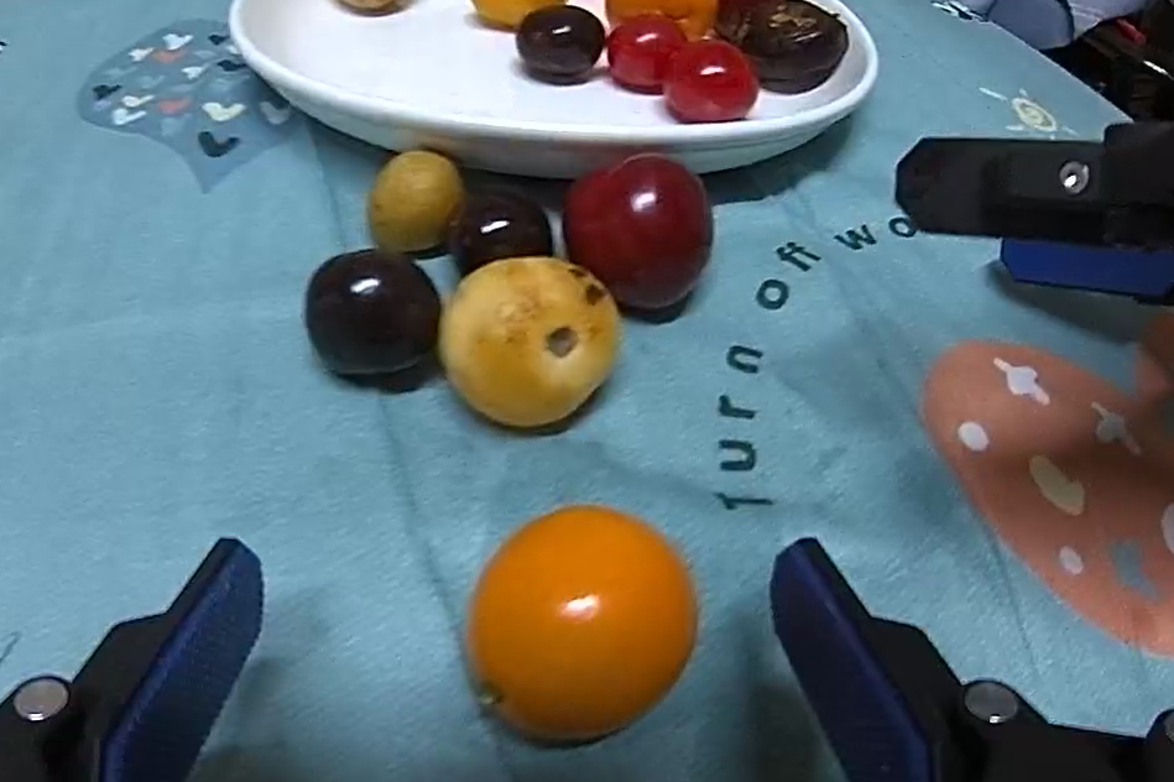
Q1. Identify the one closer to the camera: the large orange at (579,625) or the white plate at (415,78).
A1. the large orange

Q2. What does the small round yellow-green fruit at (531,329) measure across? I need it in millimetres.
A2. approx. 37 millimetres

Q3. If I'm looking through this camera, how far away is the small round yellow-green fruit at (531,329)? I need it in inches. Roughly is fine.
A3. approx. 6 inches

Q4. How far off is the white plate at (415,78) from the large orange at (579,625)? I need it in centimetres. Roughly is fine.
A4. approx. 22 centimetres

